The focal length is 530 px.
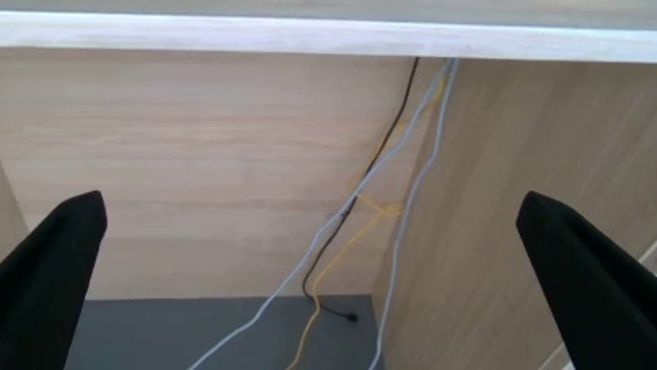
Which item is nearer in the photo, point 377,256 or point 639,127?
point 639,127

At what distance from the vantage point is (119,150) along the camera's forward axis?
35.46 inches

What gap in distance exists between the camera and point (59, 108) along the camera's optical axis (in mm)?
829

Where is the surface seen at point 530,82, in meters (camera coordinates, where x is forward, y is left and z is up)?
(0.660, -0.228, 0.115)

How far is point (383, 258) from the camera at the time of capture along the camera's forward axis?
1.168 m

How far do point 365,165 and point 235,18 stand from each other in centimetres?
69.9

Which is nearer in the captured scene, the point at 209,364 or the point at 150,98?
the point at 150,98

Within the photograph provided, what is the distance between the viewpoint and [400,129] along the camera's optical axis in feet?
3.026

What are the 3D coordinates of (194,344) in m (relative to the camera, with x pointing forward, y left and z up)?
(1.110, 0.286, -0.340)

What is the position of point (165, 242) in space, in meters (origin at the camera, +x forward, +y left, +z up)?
(1.064, 0.331, -0.116)

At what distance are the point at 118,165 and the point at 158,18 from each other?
0.691 m

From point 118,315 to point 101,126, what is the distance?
472 millimetres

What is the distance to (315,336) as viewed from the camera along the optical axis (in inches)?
45.93

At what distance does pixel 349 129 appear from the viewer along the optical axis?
927mm

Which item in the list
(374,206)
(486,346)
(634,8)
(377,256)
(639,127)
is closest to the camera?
(634,8)

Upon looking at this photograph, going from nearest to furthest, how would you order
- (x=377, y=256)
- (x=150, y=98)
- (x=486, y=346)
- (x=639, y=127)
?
(x=639, y=127)
(x=486, y=346)
(x=150, y=98)
(x=377, y=256)

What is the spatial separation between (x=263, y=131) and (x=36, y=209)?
456 millimetres

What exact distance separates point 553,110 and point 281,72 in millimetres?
394

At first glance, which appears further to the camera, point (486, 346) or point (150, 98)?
point (150, 98)

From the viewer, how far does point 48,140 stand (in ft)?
2.841

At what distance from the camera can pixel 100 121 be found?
2.803ft

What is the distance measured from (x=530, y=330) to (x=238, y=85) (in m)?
0.533

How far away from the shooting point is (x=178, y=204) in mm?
1002
